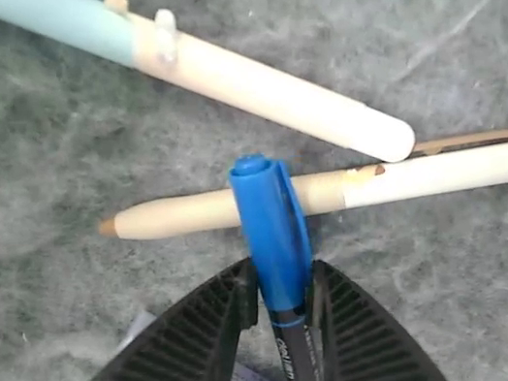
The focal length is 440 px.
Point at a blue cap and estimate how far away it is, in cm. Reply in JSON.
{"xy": [268, 204], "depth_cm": 10.8}
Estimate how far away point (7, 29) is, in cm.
11.2
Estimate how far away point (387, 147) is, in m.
0.12
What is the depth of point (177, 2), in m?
0.11
